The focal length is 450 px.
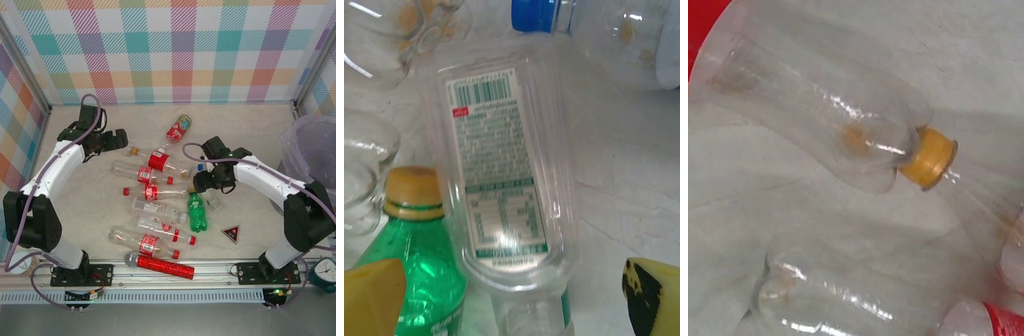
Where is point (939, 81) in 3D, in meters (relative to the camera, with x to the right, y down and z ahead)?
(0.054, -0.056, 0.288)

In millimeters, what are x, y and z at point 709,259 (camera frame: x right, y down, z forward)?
(-81, 50, 246)

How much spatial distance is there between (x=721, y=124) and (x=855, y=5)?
0.373 ft

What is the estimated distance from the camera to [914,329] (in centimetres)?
23.1

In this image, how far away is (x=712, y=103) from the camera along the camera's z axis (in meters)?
0.25

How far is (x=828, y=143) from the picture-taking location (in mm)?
264

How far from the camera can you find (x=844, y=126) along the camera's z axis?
25.5cm

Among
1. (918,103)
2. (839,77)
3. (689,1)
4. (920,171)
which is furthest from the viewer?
(918,103)

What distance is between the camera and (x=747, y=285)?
0.25 metres

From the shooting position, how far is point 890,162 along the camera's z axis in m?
0.24

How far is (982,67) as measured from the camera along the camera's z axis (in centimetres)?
29.6

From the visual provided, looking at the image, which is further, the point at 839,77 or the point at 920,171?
the point at 839,77

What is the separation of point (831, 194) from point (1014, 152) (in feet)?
0.41

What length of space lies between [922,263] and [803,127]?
10.9 cm

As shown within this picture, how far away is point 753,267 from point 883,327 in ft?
0.26

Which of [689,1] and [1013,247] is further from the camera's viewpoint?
[1013,247]

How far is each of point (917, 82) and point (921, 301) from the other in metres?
0.13

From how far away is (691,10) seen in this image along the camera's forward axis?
0.20 metres

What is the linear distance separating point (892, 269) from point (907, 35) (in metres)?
0.15

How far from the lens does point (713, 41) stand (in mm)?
202

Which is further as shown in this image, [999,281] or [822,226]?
[999,281]

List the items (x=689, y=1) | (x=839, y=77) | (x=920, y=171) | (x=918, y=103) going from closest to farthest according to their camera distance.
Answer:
(x=689, y=1) < (x=920, y=171) < (x=839, y=77) < (x=918, y=103)

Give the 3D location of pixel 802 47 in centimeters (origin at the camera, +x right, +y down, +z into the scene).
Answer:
(-3.2, -7.1, 25.9)
